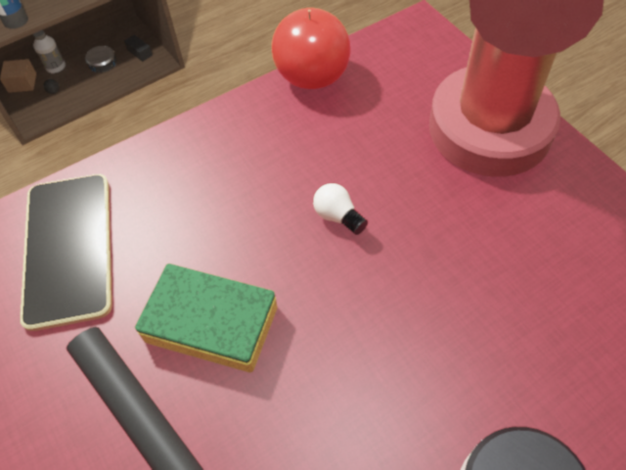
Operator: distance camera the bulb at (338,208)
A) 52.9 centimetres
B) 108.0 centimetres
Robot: A) 52.9 centimetres
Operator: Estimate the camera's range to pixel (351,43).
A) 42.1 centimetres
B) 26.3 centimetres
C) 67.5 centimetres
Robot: C) 67.5 centimetres
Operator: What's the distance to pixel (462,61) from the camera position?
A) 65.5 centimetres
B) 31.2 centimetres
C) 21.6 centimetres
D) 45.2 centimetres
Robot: A) 65.5 centimetres
